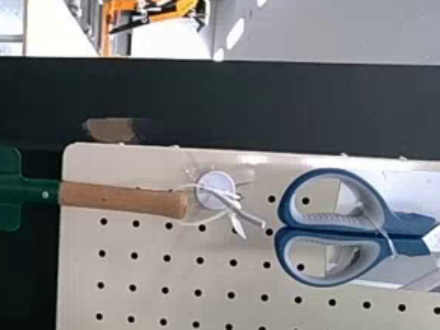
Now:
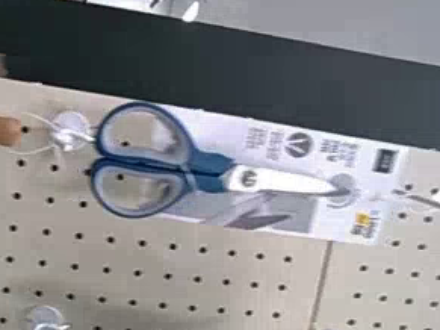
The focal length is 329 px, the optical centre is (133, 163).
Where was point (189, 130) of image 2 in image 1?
[378, 191]
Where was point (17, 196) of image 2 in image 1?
[167, 258]
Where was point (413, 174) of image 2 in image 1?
out of view
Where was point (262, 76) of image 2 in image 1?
[407, 109]
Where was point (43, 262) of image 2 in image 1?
[196, 323]
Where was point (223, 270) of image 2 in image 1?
[394, 327]
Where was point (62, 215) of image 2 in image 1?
[212, 275]
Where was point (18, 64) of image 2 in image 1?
[153, 128]
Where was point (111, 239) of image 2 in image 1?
[263, 297]
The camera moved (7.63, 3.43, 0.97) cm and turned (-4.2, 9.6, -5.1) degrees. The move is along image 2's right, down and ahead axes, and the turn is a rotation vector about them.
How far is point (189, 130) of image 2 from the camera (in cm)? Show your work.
Same point in image 1: (378, 191)
Lens distortion: small
Without the rotation = (378, 191) rotated by (4.2, -9.6, 5.1) degrees = (298, 182)
Disparity in x = 298 - 189 = 109 px
Pixels from centre = 298 - 133 = 165 px
Depth = (focal length * move right - pixels from centre * move ahead) / disparity = (329 * 7.63 - 165 * 0.97) / 109 = (2510.27 - 160.05) / 109 = 2350.22 / 109 = 21.6 cm
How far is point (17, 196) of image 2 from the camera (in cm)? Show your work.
Same point in image 1: (167, 258)
Lens distortion: small
Without the rotation = (167, 258) rotated by (4.2, -9.6, 5.1) degrees = (104, 232)
Disparity in x = 104 - 17 = 87 px
Pixels from centre = 104 - 133 = -29 px
Depth = (focal length * move right - pixels from centre * move ahead) / disparity = (329 * 7.63 - (-29) * 0.97) / 87 = (2510.27 - (-28.13)) / 87 = 2538.4 / 87 = 29.2 cm
